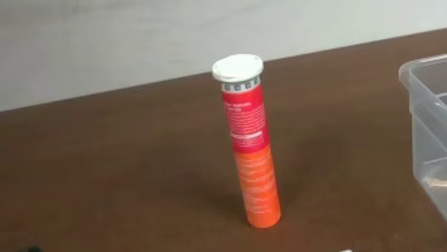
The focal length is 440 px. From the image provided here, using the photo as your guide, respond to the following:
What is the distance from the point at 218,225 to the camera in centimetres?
36.4

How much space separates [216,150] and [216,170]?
0.116 ft

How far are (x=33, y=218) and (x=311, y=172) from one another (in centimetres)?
26.0

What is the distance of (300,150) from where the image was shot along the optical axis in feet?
1.41

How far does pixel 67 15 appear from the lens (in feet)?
1.96

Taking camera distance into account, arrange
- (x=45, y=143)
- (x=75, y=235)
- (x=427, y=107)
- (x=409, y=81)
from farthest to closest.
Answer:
(x=45, y=143)
(x=75, y=235)
(x=409, y=81)
(x=427, y=107)

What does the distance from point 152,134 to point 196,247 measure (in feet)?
0.64

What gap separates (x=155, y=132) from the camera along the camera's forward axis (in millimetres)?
516

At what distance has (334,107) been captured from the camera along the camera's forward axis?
0.49 meters

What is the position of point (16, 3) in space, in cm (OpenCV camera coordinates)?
(-26.6, -15.9, 58.6)

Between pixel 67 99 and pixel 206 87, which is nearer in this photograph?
pixel 206 87

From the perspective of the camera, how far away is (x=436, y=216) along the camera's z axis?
12.62 inches

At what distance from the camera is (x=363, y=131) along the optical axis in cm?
43.6

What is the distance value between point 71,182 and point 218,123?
16.7 centimetres

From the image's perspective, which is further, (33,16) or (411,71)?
(33,16)

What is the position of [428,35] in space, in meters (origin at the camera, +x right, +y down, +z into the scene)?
(0.299, -0.131, 0.607)

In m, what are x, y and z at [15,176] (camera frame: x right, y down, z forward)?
(-0.222, 0.053, 0.494)

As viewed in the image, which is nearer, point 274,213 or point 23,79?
point 274,213

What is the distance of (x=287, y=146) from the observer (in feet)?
1.45

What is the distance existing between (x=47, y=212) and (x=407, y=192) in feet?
1.07

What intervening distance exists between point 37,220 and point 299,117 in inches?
11.02

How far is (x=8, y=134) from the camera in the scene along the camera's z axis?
1.922 feet

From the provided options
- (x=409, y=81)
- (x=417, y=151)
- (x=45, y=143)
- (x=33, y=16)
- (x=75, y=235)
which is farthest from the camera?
(x=33, y=16)
